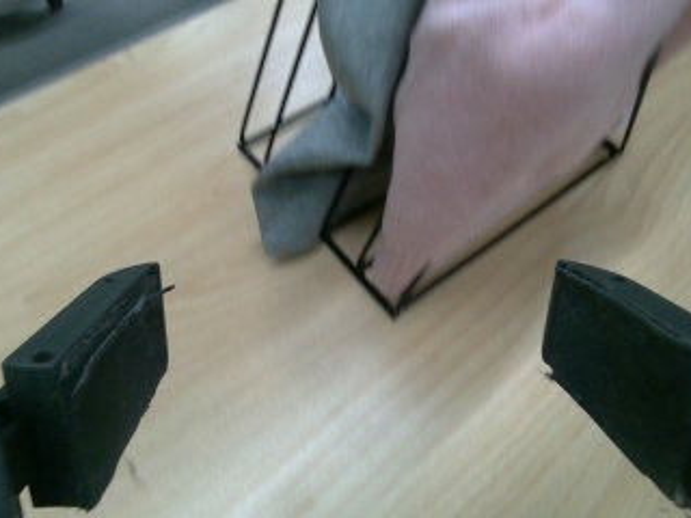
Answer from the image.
(1) how far is it pixel (214, 443) to pixel (132, 242)
(Unit: centimeters)
Solution: 12.9 centimetres
(2) Compute the depth of pixel (24, 29) in camera coordinates. (Unit: centimeters)
Solution: 139.1 centimetres
(3) Can you tell how far pixel (132, 242) is from the camera? (Unit: centimeters)
Solution: 26.7 centimetres
(4) how about pixel (452, 484), is it farther than 11 centimetres from the camera
(yes/no)
Solution: Yes
(5) Does pixel (214, 443) sit beyond the 9 centimetres mark from the camera? (yes/no)
Solution: Yes
(6) the depth at pixel (359, 132)? (Unit: centimeters)
Solution: 21.2 centimetres
